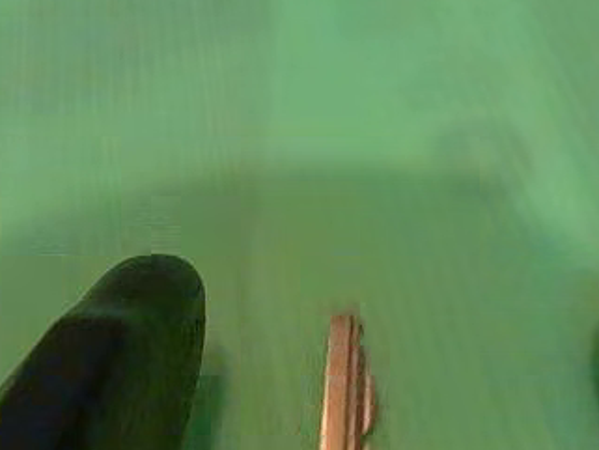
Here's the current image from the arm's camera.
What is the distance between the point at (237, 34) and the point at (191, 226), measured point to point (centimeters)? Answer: Somewhere around 4.5 cm.
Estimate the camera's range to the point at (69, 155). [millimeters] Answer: It's roughly 141 mm from the lens.
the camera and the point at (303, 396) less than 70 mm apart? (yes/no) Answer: no
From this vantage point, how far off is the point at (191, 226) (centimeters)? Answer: I'd estimate 12.9 cm.
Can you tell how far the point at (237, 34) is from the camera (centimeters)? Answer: Depth: 15.3 cm.
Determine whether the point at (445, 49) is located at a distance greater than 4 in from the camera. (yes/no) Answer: yes
